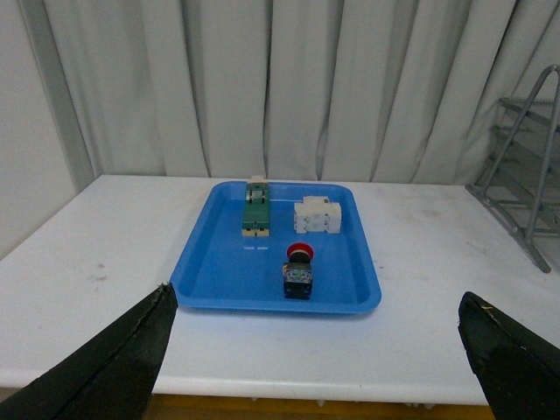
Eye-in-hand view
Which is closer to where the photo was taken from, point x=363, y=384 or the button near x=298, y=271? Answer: point x=363, y=384
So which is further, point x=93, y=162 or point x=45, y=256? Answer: point x=93, y=162
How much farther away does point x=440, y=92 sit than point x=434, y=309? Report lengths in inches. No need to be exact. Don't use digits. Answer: eight inches
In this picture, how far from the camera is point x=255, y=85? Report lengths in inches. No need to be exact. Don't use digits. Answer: twenty-four inches
